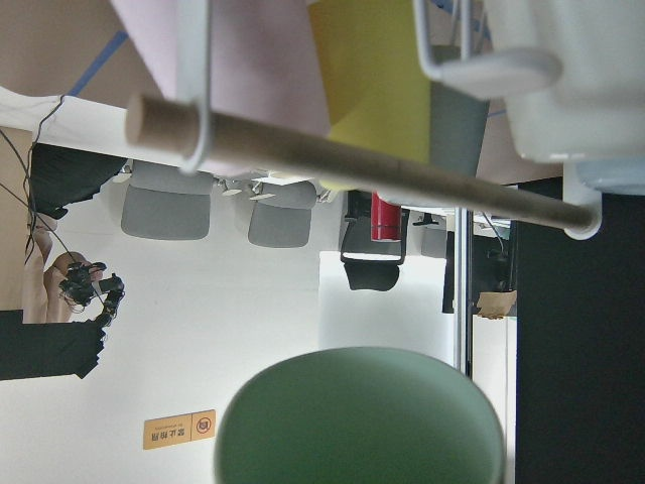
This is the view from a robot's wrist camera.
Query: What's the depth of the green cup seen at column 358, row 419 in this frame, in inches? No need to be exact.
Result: 8 inches
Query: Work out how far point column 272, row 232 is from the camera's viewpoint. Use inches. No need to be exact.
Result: 109 inches
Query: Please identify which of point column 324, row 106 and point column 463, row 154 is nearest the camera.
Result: point column 324, row 106
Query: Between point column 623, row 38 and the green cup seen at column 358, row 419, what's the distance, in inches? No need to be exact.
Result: 7 inches
